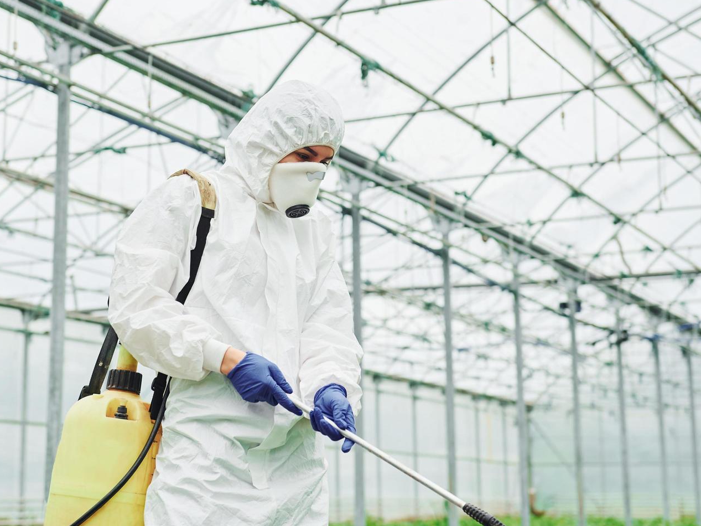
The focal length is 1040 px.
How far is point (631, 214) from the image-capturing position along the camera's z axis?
1339 centimetres

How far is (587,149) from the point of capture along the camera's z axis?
13649 mm

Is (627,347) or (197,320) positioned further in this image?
(627,347)

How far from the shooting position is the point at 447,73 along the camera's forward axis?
35.3 feet

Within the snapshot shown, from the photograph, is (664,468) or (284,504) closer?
(284,504)

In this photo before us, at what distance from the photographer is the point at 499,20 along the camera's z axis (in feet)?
34.0

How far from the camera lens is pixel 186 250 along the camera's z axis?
2.39m

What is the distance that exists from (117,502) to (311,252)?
2.62ft

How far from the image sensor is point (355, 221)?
11.7 meters

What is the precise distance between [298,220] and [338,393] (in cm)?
50

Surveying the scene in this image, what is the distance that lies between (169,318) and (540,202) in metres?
12.9

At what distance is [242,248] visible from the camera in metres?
2.40

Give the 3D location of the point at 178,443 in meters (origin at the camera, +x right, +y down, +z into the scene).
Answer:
(-0.37, 0.38, 2.22)

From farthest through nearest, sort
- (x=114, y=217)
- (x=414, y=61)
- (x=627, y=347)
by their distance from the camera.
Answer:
1. (x=627, y=347)
2. (x=114, y=217)
3. (x=414, y=61)

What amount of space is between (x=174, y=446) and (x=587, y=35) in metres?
10.3

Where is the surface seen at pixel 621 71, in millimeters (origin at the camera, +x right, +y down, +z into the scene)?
(3236, -2286, 12407)

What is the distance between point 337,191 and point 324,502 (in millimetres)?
8945

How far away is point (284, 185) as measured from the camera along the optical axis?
2.47 meters

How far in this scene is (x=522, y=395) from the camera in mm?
14860

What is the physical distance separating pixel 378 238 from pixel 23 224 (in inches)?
207

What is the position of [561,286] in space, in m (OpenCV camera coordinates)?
(3.78, 0.42, 18.56)

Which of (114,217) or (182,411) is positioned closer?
(182,411)

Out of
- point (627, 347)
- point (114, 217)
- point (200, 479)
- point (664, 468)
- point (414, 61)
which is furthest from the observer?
point (627, 347)
